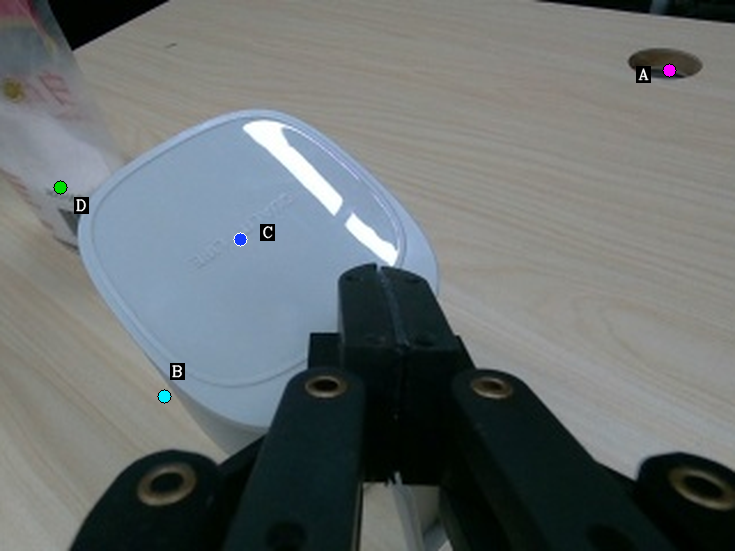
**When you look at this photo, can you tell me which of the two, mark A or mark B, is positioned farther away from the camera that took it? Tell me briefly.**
Mark A, I'd say.

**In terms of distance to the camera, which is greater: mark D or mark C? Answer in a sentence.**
My answer is mark D.

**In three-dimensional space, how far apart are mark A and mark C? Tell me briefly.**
41 cm

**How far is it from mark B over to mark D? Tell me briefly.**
Roughly 12 cm in a straight line.

